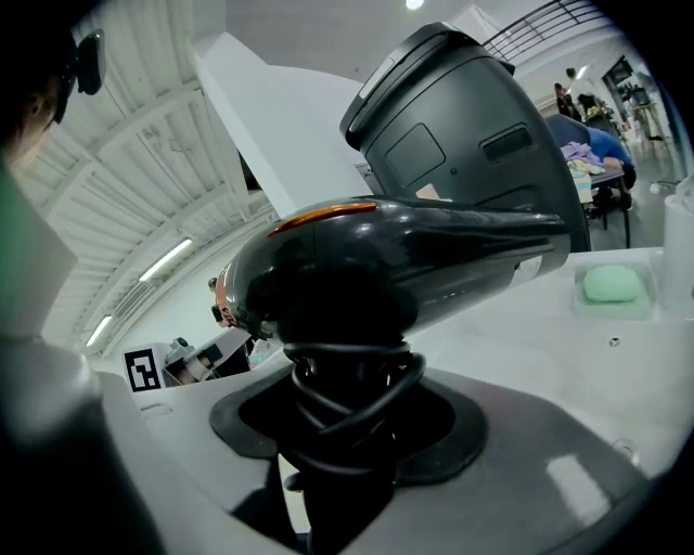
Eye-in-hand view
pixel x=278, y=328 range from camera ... 79 mm
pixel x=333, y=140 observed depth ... 440 mm
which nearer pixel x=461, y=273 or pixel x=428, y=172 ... pixel x=461, y=273
